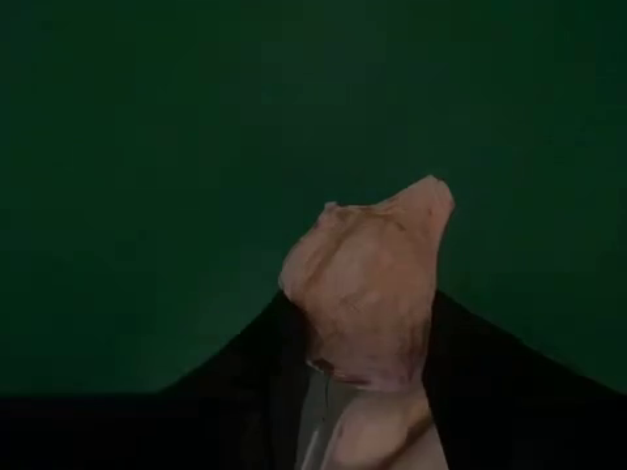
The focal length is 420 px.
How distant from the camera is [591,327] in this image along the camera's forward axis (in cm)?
26.3

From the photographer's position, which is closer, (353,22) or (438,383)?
(438,383)

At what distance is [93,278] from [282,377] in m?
0.174

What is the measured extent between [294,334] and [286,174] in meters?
0.147

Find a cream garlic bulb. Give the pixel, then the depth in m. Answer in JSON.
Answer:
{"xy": [366, 282], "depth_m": 0.096}

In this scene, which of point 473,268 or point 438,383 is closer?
point 438,383

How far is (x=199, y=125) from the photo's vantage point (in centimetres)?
20.8

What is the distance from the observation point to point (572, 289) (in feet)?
0.844

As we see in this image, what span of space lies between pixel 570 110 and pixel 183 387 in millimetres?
262

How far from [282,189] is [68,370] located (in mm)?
141

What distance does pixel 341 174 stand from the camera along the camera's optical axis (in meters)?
0.223

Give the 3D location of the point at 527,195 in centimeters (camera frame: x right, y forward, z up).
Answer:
(12.5, 24.3, 2.3)

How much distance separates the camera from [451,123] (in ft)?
0.750

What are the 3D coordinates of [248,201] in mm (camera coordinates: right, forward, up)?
(-33, 217, 17)

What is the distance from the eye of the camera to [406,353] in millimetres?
96

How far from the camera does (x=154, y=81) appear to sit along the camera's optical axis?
20.2cm

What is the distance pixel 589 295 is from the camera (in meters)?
0.260

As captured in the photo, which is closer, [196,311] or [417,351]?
[417,351]
